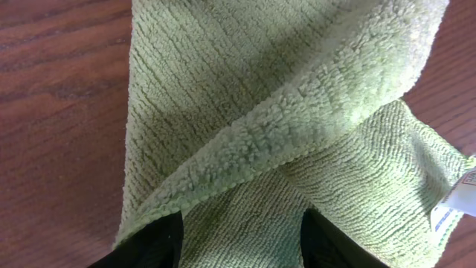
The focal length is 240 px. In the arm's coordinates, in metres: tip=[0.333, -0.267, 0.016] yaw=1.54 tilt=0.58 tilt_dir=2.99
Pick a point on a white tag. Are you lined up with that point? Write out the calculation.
White tag: at (445, 208)
Spot straight below the gripper: (235, 211)
Error right in the picture ~ 0.086 m
Error up in the picture ~ 0.004 m
Picture right, in the arm's axes = (cos(yaw), sin(yaw)) = (cos(1.54), sin(1.54)) = (0.031, 1.000)
Picture up, in the arm's axes = (-sin(yaw), cos(yaw)) = (-1.000, 0.031)
Move = error right * picture right + error up * picture up = 0.086 * (0.031, 1.000) + 0.004 * (-1.000, 0.031) = (-0.001, 0.086) m
New position = tip + move = (0.333, -0.267) + (-0.001, 0.086) = (0.332, -0.181) m
Distance to move = sqrt((-0.001)**2 + 0.086**2) = 0.086 m
Lined up (within 0.02 m)? 0.086 >= 0.02, so no
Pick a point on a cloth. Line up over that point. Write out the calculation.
Cloth: at (275, 132)
Spot straight below the gripper: (235, 211)
Error right in the picture ~ 0.014 m
Error up in the picture ~ 0.034 m
Picture right, in the arm's axes = (cos(yaw), sin(yaw)) = (cos(1.54), sin(1.54)) = (0.031, 1.000)
Picture up, in the arm's axes = (-sin(yaw), cos(yaw)) = (-1.000, 0.031)
Move = error right * picture right + error up * picture up = 0.014 * (0.031, 1.000) + 0.034 * (-1.000, 0.031) = (-0.034, 0.015) m
New position = tip + move = (0.333, -0.267) + (-0.034, 0.015) = (0.299, -0.252) m
Distance to move = sqrt((-0.034)**2 + 0.015**2) = 0.037 m
Lined up before moving (within 0.02 m)? 0.037 >= 0.02, so no
